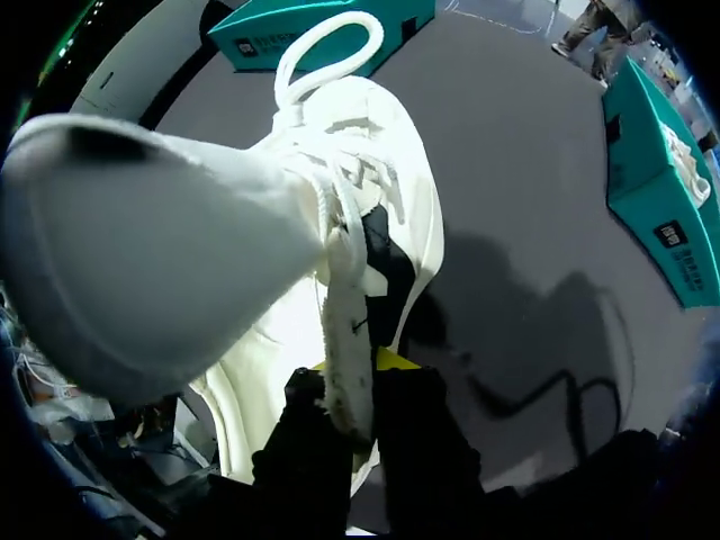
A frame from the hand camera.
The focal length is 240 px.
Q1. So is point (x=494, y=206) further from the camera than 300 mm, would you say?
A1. No.

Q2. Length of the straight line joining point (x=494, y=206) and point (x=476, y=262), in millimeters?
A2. ~67 mm.

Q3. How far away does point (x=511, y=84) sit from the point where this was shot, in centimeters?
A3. ~23.8 cm.

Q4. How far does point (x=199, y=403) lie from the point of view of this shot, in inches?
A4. ~10.6 in.

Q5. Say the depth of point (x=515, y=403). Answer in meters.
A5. ~0.190 m.

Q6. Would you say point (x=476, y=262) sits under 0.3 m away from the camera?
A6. Yes.

